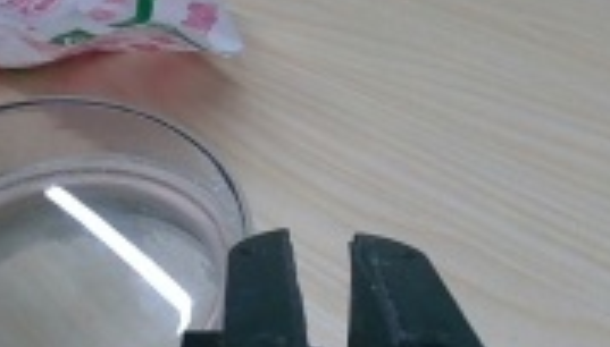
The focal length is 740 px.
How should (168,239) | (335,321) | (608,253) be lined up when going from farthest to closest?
(608,253)
(335,321)
(168,239)

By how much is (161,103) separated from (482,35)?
0.17 metres

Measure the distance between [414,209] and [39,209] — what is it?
0.17 metres

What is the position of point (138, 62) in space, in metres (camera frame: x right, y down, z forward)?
(-0.084, -0.055, 0.375)

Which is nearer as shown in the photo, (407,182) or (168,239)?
(168,239)

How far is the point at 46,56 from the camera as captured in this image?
13.09 inches

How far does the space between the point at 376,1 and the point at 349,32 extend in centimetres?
3.7

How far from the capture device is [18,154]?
0.16 metres

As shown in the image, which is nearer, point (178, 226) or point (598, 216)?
point (178, 226)

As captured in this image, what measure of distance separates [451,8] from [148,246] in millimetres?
311

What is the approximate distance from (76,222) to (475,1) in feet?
1.07

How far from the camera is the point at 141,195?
0.500ft

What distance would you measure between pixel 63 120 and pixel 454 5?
0.30 metres

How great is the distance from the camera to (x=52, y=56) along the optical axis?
1.092ft

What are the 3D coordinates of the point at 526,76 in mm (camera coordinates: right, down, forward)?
(104, -45, 365)

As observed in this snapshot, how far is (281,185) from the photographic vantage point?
30.2cm

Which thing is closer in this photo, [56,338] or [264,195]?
[56,338]

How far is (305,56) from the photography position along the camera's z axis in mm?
378

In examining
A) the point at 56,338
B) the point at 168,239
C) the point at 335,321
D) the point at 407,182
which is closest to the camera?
the point at 56,338

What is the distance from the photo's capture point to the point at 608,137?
0.33m

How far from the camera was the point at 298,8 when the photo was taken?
0.42 m

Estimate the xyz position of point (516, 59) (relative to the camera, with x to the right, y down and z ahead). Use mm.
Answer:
(102, -55, 376)

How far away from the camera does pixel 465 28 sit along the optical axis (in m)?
0.40
